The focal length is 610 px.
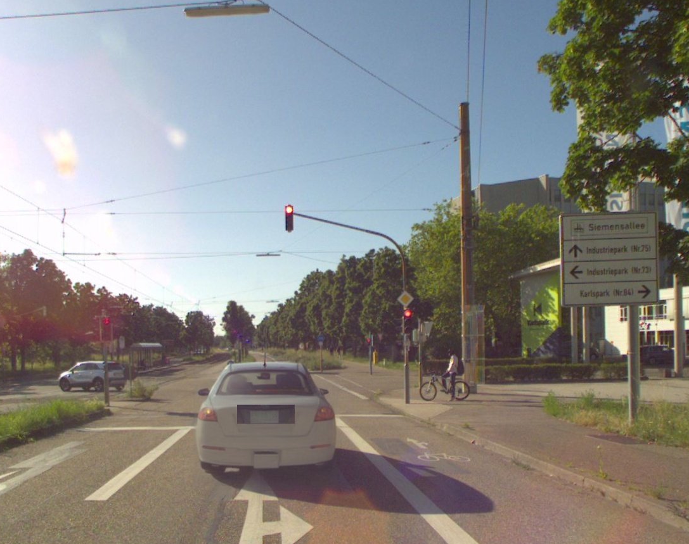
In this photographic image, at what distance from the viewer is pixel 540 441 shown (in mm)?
10529

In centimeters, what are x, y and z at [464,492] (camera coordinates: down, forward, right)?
(248, 690, 134)

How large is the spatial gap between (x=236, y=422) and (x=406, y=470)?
246 centimetres

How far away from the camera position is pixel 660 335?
79.2m

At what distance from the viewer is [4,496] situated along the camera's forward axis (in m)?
6.25

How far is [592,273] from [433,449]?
16.4ft

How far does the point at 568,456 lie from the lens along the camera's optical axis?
893cm

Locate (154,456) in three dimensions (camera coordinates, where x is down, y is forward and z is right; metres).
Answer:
(2.90, 9.22, -3.05)

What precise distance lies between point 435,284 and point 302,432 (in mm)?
52947

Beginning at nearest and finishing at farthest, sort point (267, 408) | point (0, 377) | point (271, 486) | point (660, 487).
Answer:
point (660, 487) → point (271, 486) → point (267, 408) → point (0, 377)

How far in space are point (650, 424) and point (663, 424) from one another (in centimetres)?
47

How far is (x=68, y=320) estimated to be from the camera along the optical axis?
75.8 meters

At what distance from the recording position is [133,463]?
27.9 ft

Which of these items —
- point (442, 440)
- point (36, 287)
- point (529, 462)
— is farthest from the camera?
point (36, 287)

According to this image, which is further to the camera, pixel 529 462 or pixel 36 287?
pixel 36 287

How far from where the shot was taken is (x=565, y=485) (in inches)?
296

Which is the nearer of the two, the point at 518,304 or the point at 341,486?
the point at 341,486

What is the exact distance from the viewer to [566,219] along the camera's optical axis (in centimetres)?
1290

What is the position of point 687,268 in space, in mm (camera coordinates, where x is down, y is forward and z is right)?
(54, 14658, 7374)

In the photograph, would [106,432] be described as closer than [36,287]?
Yes

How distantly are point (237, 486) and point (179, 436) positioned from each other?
16.9 ft

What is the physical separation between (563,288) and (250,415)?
300 inches

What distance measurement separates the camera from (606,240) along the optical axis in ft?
42.4
